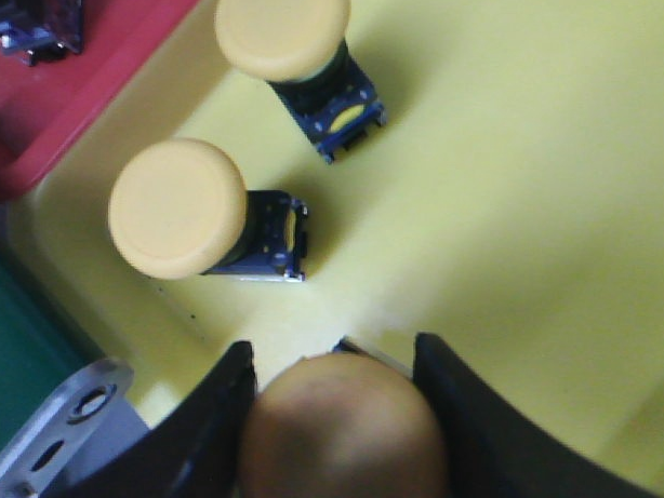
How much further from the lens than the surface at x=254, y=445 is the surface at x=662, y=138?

About 9.3 centimeters.

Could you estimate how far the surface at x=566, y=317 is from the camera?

About 18.4 centimeters.

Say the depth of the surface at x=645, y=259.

About 18.1 centimeters.

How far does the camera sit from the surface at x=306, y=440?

About 9.1 centimeters.

